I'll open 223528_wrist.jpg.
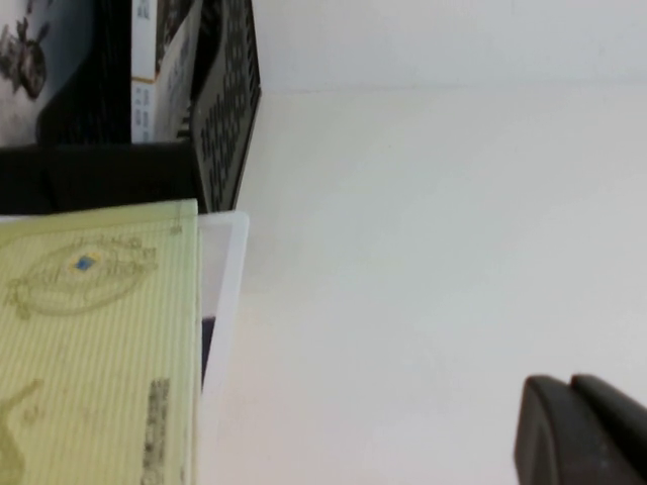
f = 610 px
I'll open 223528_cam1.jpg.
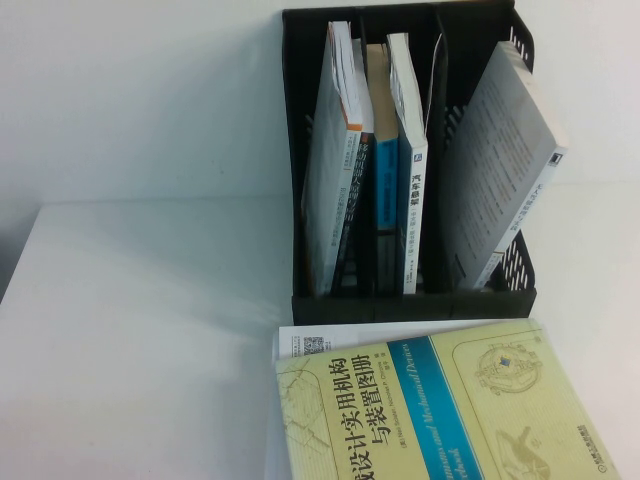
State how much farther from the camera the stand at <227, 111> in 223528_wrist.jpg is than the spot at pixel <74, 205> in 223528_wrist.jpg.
That's about 7.4 centimeters.

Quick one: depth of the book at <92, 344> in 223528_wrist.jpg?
Estimated at 26.0 centimeters.

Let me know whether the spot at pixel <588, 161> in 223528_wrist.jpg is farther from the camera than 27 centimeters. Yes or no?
yes

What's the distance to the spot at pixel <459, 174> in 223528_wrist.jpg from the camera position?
It's about 47.6 centimeters away.

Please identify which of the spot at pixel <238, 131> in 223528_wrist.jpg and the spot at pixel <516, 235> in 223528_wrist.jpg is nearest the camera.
It's the spot at pixel <516, 235> in 223528_wrist.jpg.

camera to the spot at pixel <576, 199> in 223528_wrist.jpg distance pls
44.1 centimeters.

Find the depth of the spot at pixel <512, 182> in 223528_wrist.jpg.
46.3 centimeters.

